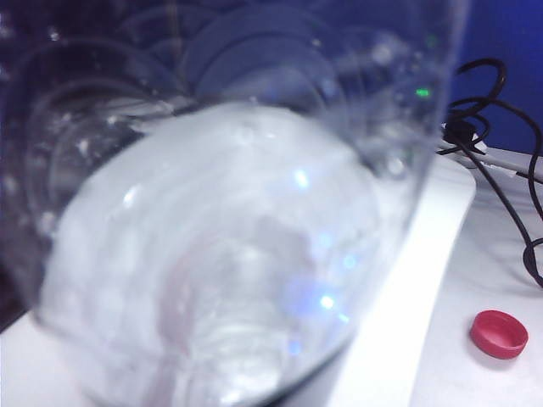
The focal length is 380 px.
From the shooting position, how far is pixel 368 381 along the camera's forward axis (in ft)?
0.54

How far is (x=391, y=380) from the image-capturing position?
0.17m

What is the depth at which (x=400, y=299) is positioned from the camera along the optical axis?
0.20 m

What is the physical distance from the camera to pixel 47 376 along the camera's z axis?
0.532 ft

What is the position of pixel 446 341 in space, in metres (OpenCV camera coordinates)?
(0.086, 0.070, 0.197)

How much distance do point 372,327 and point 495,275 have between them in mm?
97

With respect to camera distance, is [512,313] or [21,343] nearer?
[21,343]

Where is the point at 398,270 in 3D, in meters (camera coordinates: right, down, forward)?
(0.068, 0.038, 0.219)

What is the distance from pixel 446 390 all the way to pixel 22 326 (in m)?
0.20

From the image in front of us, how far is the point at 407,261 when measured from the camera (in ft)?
0.74

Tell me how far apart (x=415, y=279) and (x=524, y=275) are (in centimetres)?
7.3

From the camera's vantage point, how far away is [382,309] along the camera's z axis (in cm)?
19.6

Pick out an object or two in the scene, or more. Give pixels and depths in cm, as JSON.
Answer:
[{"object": "cap", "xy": [500, 333], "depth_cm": 19.7}]

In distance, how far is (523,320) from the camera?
20.4 centimetres

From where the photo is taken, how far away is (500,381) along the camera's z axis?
180 mm
